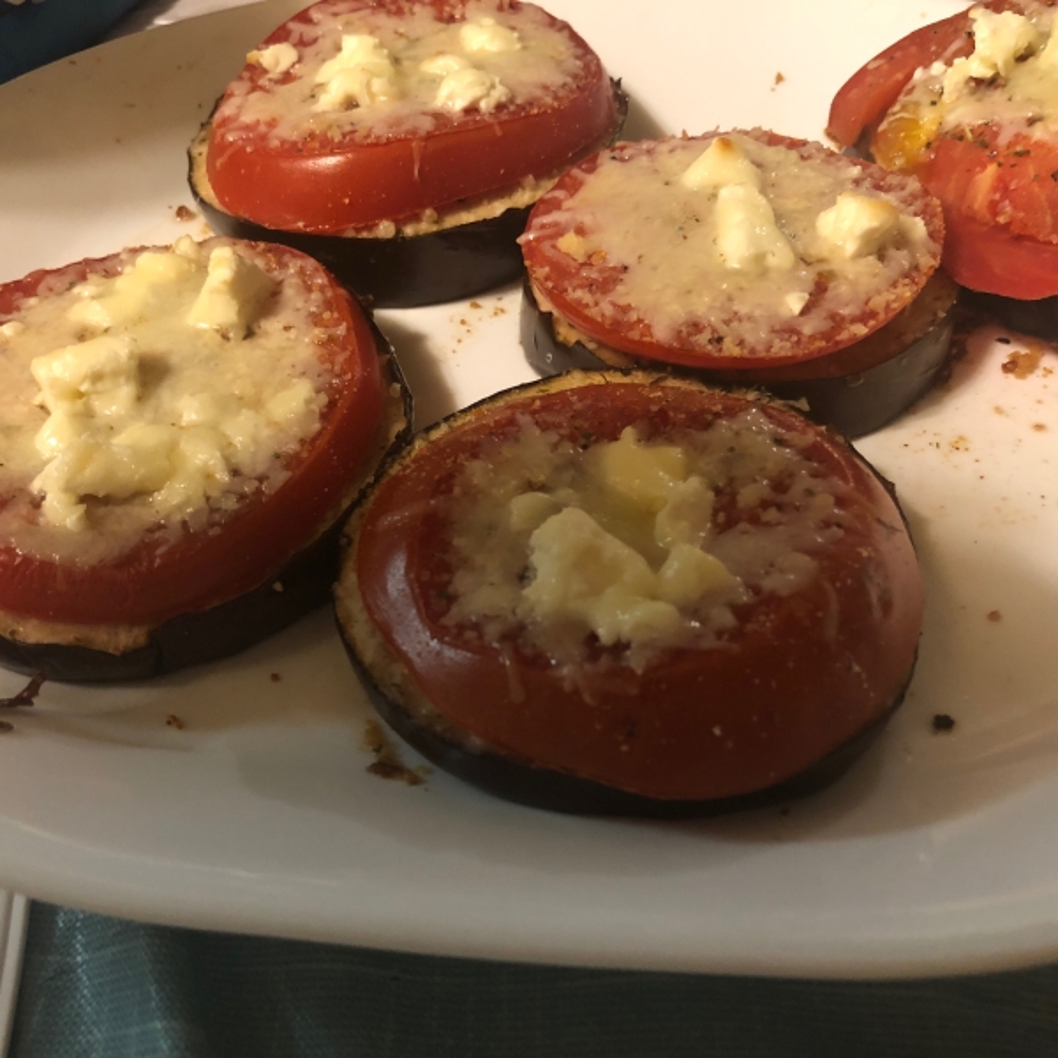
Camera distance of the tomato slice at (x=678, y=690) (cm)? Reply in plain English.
About 19.9 cm.

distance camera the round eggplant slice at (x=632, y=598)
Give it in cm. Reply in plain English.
20.1 cm.

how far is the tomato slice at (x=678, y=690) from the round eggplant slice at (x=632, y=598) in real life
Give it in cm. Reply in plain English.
roughly 1.4 cm

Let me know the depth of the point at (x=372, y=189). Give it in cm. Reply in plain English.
It's roughly 28.2 cm from the lens.

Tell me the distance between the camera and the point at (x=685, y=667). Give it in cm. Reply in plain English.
19.9 cm or so.

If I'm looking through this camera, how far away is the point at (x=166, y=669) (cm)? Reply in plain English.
23.7 cm, roughly.

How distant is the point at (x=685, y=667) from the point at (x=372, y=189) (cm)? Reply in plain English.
Around 12.9 cm, point to point.

